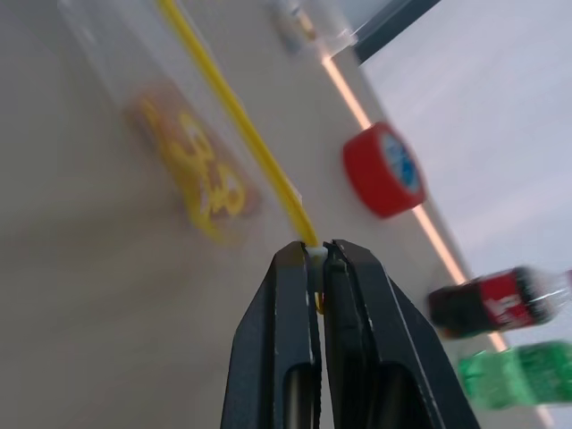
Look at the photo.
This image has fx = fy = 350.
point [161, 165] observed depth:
20.5 centimetres.
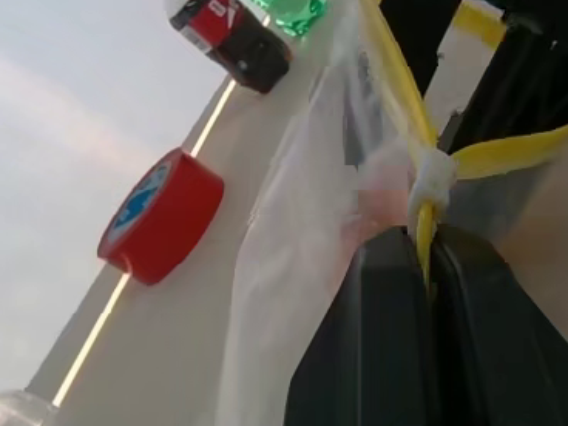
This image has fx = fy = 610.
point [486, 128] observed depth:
15.5 centimetres.
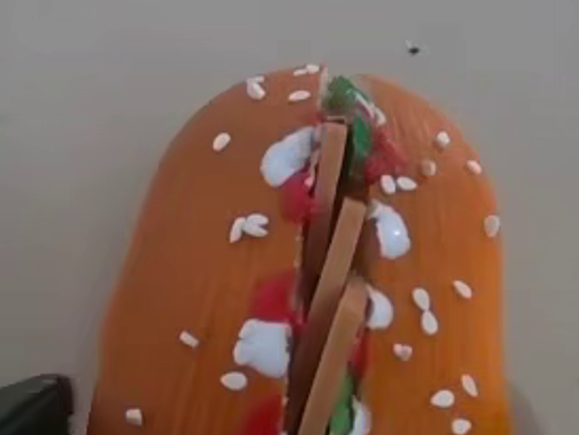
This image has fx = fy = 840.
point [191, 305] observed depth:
8.8 centimetres.
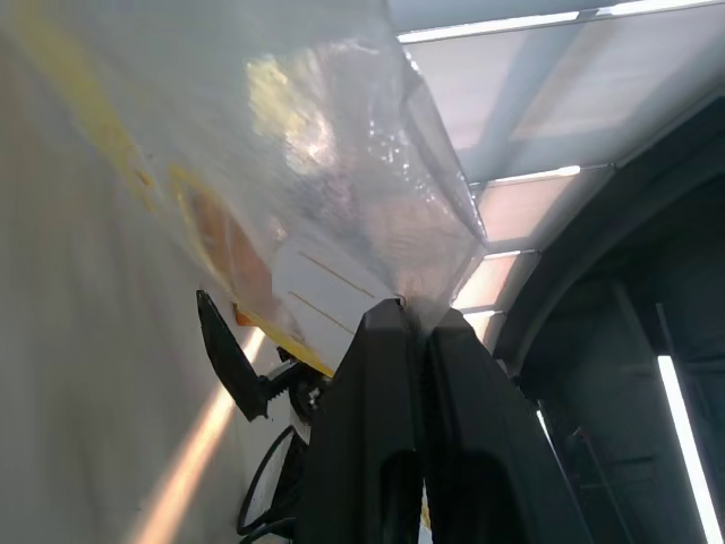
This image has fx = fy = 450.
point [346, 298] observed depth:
12.0 centimetres.
